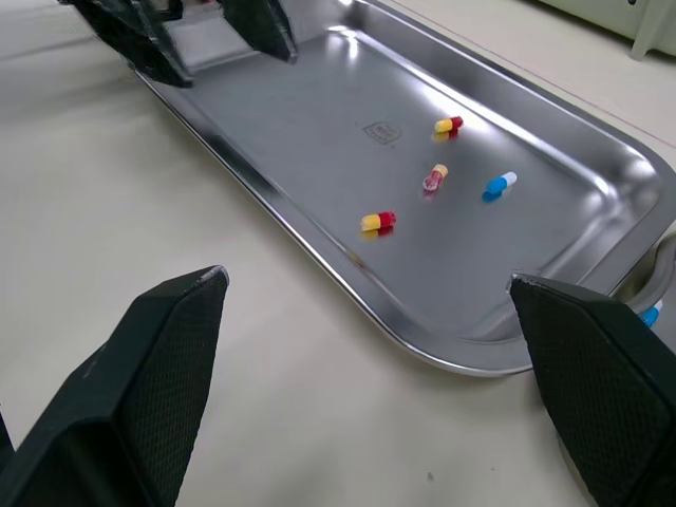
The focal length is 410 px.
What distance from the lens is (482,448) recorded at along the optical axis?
14.8cm

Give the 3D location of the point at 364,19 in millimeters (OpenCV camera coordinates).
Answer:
(21, -190, 329)

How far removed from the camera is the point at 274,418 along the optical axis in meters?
0.147

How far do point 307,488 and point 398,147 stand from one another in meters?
0.200

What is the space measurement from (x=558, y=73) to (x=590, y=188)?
152 millimetres

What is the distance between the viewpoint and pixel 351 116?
0.911 feet

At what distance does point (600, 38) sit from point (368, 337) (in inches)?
16.64

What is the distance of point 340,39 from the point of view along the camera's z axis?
0.336m

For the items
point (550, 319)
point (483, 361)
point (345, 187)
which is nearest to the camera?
point (550, 319)

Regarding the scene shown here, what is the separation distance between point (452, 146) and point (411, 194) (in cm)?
6.1

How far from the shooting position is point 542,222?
0.770 feet

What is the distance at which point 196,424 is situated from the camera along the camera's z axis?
8.0 cm

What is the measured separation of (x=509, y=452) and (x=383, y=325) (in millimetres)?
64

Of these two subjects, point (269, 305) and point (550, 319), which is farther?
point (269, 305)

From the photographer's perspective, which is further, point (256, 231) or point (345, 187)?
point (345, 187)

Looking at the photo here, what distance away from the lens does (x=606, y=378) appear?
6.6cm

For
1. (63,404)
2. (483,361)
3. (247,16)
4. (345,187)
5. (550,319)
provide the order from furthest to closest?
(345,187), (247,16), (483,361), (550,319), (63,404)

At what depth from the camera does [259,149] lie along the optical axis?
245 mm

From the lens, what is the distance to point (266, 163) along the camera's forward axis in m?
0.238

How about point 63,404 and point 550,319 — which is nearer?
point 63,404

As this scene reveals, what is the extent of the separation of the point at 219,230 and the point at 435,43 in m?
0.216

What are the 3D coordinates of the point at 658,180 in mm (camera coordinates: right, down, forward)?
(177, -42, 225)

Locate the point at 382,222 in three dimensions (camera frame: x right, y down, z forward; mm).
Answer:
(23, -17, 212)
